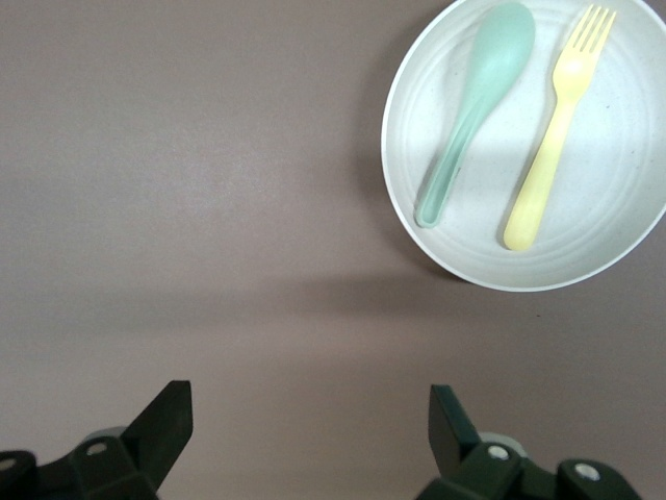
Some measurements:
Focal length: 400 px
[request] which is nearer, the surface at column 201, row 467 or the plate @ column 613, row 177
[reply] plate @ column 613, row 177
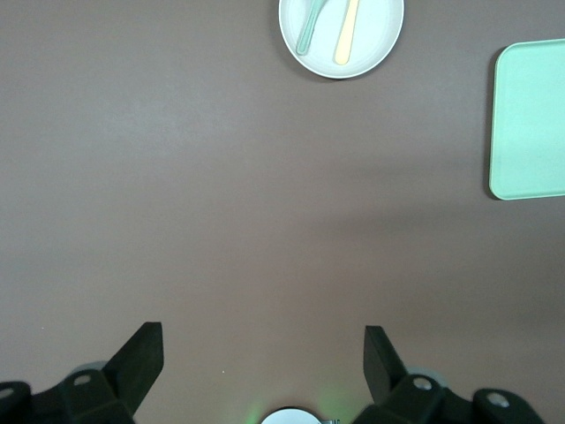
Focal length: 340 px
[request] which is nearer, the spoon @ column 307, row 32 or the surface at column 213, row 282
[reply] spoon @ column 307, row 32
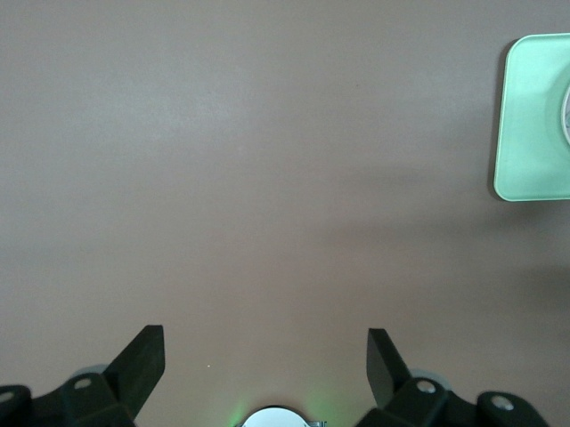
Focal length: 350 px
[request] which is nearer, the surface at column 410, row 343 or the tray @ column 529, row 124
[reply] tray @ column 529, row 124
